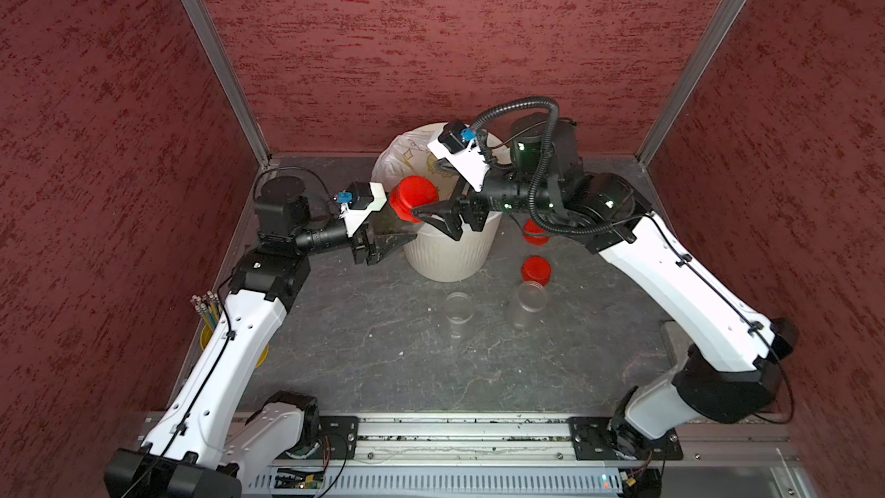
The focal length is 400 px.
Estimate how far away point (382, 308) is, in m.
0.926
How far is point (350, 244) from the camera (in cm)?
60.7
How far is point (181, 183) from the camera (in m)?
0.876
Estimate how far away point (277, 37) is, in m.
0.973
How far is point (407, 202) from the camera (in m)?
0.573
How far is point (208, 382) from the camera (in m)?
0.426
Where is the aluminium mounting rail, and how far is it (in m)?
(385, 438), 0.767 m
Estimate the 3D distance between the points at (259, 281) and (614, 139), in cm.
108.1
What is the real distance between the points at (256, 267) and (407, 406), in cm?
46.3
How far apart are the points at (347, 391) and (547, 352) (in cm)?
43.1
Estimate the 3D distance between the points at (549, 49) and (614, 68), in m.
0.192
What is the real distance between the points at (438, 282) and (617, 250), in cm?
58.2
